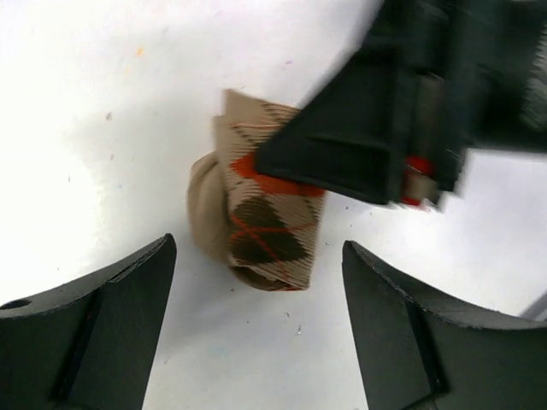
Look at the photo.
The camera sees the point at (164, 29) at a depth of 20.4 centimeters.
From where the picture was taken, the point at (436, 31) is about 11.2 centimeters away.
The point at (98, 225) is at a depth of 18.6 centimeters.
